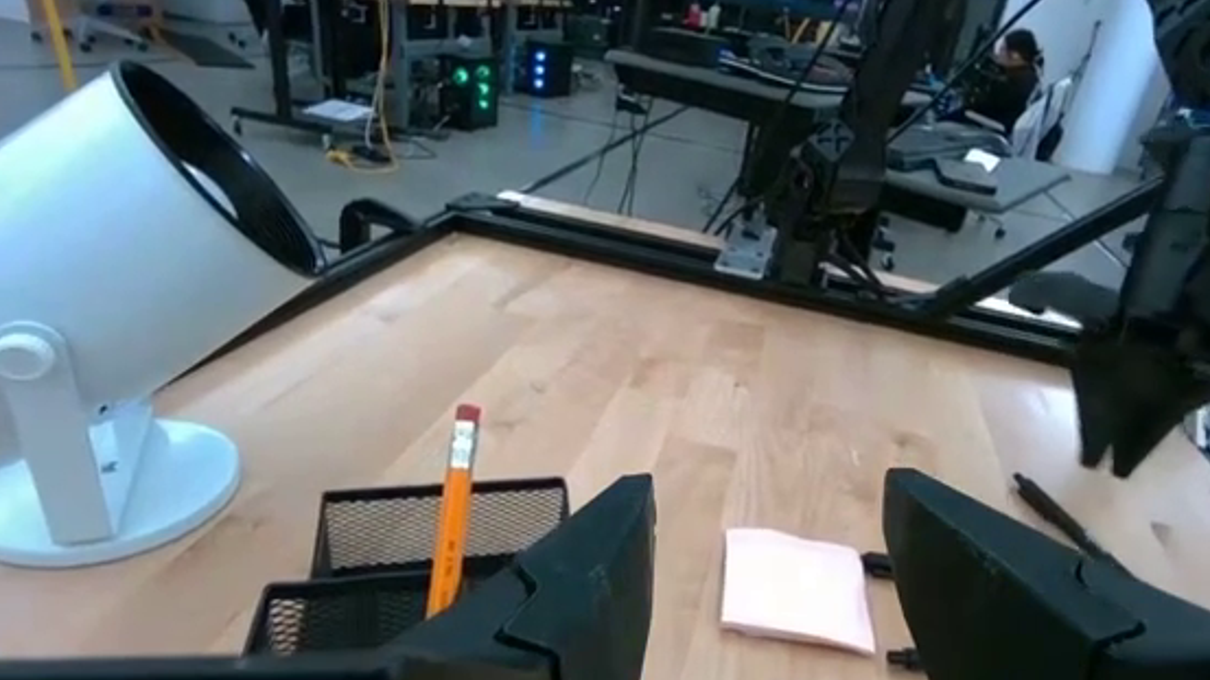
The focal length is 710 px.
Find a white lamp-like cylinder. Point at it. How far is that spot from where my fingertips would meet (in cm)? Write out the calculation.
Where the fingertips would meet: at (765, 494), depth ≈ 11.0 cm
White lamp-like cylinder: at (156, 250), depth ≈ 26.0 cm
Ahead = object depth - fingertip depth = 26.0 - 11.0 = 15.0 cm
Right of the fingertips ≈ -21.2 cm
Down from the fingertips ≈ -6.4 cm
Total distance = √(ahead² + right² + down²) = √(15.0² + (-21.2)² + (-6.4)²) = 26.7 cm
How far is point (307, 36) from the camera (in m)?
3.95
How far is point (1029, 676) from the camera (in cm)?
6.7
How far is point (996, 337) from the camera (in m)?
0.70
